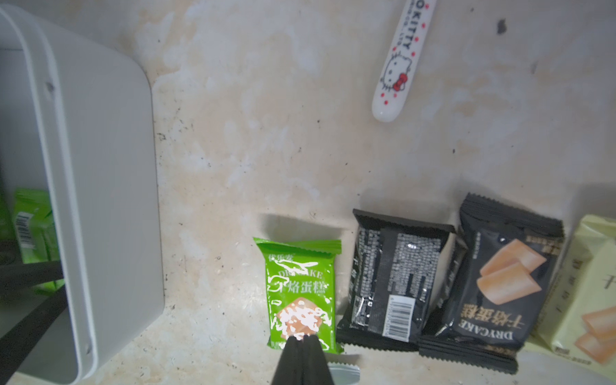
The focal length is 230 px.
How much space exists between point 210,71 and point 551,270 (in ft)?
0.686

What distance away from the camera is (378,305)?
131 millimetres

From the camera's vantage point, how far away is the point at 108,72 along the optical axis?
12.4 centimetres

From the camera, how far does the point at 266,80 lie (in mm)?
136

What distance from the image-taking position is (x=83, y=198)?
4.52 inches

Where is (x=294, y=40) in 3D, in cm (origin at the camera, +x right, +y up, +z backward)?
(-0.7, 7.7, -13.0)

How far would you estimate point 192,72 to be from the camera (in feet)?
0.464

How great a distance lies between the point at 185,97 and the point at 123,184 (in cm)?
6.1

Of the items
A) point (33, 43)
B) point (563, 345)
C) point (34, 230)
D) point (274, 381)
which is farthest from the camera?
point (34, 230)

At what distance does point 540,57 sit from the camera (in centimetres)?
11.5

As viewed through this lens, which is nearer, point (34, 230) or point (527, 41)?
point (527, 41)

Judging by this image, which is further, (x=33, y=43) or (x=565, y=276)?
(x=565, y=276)

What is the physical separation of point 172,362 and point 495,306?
233 mm

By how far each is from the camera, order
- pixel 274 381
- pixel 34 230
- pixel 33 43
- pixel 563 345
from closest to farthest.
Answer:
pixel 274 381
pixel 33 43
pixel 563 345
pixel 34 230

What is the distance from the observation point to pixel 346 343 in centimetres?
13.9

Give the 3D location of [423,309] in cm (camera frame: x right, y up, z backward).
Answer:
(6.6, -6.3, -13.1)

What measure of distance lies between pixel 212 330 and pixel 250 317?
3.5cm

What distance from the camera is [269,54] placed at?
0.437 ft

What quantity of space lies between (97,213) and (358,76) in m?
0.157

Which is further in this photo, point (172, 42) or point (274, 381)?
point (172, 42)

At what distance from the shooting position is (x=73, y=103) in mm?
109

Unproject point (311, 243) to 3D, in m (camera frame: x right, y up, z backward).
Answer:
(0.002, -0.029, -0.140)

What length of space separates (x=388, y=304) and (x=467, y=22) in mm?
141
